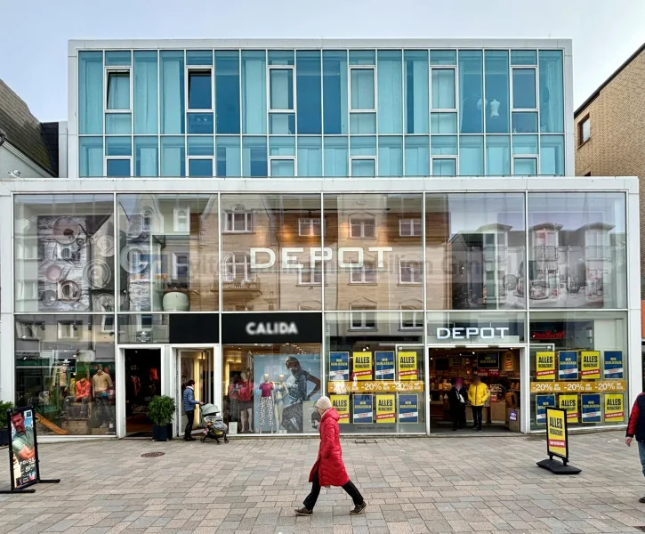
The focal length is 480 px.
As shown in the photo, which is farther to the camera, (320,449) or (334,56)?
(334,56)

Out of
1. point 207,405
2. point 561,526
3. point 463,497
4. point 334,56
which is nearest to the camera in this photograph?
point 561,526

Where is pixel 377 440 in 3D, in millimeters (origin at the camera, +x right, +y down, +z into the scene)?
(1447, 4538, 12578)

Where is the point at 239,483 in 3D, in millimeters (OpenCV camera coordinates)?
(-1499, 3924, 8688)

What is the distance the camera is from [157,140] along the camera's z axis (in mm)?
20469

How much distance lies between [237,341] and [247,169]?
9.91 m

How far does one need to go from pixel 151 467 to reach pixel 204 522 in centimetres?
358

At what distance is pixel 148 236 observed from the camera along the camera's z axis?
43.8 feet

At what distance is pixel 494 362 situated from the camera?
628 inches

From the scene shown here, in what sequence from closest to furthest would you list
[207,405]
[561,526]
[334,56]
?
[561,526]
[207,405]
[334,56]

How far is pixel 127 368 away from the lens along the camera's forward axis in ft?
45.5

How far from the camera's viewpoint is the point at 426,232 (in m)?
13.5

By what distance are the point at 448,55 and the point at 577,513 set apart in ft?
59.8

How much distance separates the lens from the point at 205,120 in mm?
20297

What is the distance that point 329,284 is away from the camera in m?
13.4

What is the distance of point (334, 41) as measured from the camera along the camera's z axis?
2014cm

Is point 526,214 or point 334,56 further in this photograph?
point 334,56

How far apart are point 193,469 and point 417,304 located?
7.04m

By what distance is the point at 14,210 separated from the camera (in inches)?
512

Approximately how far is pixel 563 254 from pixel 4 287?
1529 centimetres

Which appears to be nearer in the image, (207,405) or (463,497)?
(463,497)

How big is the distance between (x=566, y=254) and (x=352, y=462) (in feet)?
27.3

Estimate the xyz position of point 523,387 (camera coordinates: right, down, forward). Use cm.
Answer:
(555, 333, 1323)
